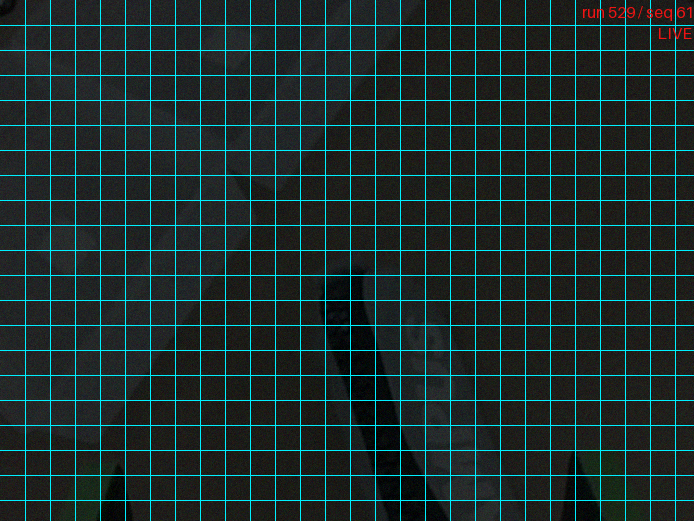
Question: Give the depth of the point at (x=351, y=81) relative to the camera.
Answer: roughly 57.1 cm

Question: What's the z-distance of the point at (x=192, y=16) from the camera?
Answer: roughly 68.1 cm

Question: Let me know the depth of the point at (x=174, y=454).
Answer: roughly 50.2 cm

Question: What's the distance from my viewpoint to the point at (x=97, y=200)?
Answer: roughly 62.0 cm

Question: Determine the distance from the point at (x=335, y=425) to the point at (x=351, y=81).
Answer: roughly 24.4 cm

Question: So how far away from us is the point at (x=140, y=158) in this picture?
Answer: roughly 62.3 cm

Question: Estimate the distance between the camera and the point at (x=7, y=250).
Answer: roughly 63.2 cm

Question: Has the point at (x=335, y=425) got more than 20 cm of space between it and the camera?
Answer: yes

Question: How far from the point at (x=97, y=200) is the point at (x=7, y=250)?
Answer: roughly 9.2 cm

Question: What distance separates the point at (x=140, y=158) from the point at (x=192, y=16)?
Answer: roughly 14.6 cm

